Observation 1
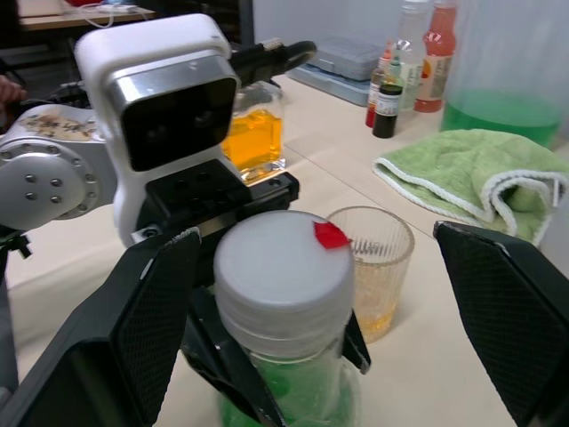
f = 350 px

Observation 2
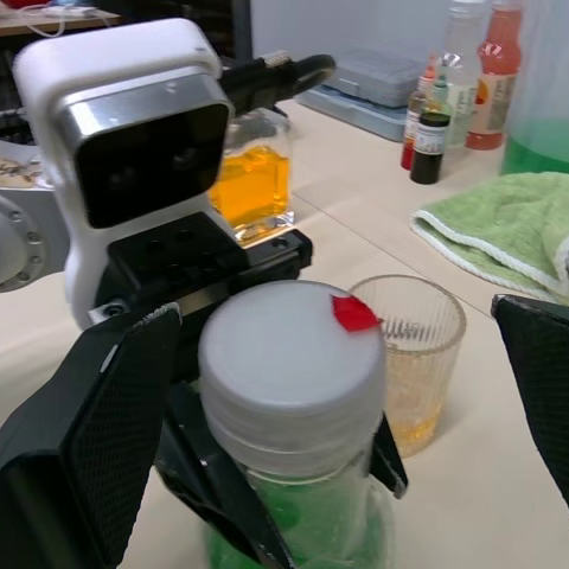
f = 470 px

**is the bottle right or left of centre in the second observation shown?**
Right

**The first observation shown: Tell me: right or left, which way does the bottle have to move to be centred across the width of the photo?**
Left

